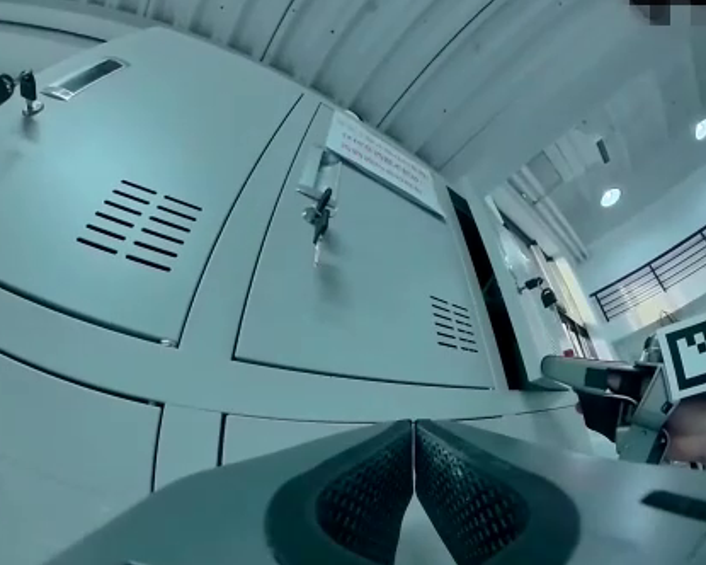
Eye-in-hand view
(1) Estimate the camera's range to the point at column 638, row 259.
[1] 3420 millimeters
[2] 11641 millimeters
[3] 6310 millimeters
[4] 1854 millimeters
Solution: 1
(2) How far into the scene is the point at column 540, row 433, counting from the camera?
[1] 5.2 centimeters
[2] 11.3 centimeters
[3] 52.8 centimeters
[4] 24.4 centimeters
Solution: 4
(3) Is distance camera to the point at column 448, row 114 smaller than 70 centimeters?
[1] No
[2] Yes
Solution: 1
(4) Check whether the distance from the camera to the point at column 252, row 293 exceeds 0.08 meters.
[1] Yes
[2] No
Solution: 1
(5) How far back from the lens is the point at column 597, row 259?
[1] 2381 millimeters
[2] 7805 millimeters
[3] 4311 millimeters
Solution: 3
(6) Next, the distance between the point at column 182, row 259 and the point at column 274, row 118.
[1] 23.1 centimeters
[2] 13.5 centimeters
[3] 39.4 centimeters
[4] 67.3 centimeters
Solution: 1
